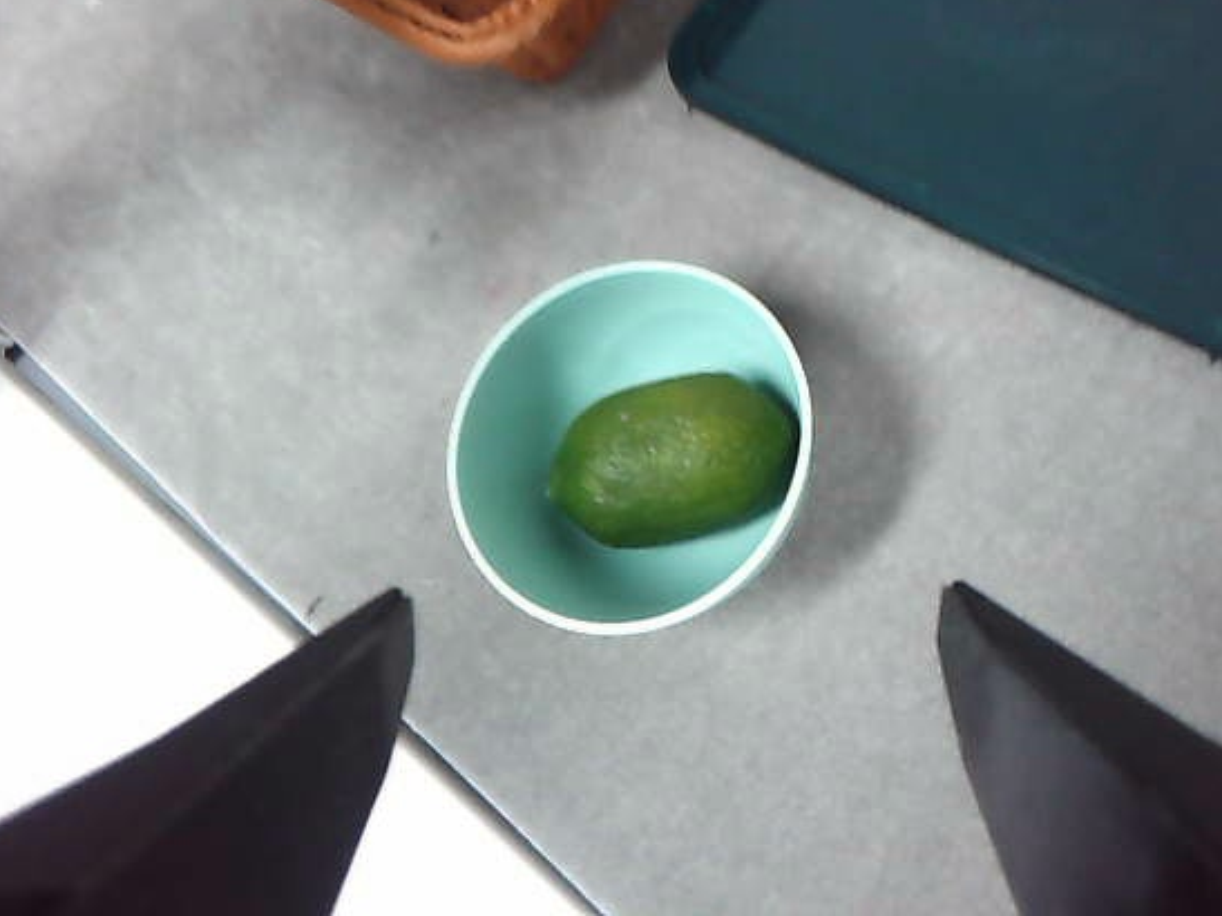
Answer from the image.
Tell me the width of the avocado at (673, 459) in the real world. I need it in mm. Probably around 54 millimeters.
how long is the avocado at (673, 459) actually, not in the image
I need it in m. Roughly 0.083 meters at its longest.
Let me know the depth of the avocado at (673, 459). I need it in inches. Around 12.2 inches.
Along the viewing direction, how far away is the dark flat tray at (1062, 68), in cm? Roughly 36.5 centimeters.
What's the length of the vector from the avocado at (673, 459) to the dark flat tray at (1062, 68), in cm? About 20.4 centimeters, straight-line.
